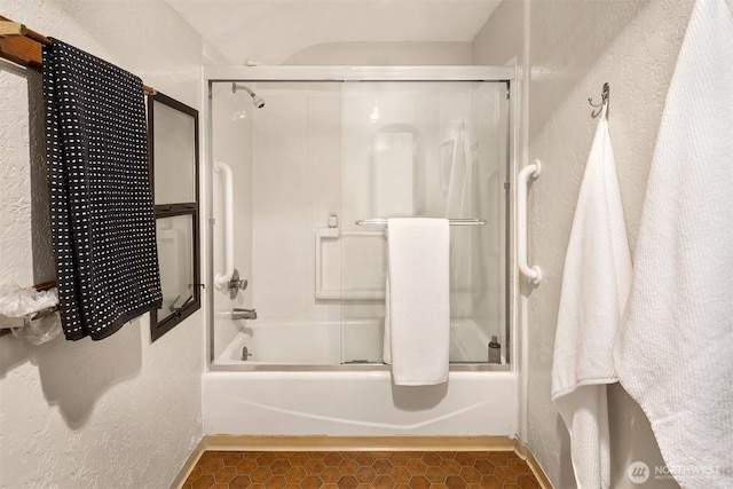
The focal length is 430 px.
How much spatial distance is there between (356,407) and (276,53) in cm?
215

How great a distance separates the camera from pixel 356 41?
281 cm

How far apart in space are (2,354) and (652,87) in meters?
1.64

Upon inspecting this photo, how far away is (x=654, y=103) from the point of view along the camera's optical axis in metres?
1.07

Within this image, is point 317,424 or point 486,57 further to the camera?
point 486,57

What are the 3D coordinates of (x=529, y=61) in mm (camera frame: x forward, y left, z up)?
(1884, -717, 805)

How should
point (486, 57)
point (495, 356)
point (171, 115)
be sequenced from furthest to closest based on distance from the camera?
point (486, 57), point (495, 356), point (171, 115)

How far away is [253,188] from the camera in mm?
2537

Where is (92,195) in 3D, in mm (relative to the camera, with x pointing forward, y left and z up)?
(1031, 660, 118)

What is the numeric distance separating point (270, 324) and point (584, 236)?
5.63 ft

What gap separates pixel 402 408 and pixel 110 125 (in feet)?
5.45

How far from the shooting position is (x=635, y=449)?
116cm

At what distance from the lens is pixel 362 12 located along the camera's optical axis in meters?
2.35

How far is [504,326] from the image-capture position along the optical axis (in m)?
2.09

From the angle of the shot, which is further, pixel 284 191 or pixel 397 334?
pixel 284 191

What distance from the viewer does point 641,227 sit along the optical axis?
928 mm

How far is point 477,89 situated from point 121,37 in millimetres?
1446

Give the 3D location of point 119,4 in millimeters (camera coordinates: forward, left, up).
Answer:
(1382, 796, 775)

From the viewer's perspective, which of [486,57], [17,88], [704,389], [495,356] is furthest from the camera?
[486,57]

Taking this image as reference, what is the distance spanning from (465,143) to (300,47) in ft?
4.70

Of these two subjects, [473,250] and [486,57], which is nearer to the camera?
[473,250]

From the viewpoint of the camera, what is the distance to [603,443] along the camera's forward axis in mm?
1229

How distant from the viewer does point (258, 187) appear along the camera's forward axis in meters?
2.54
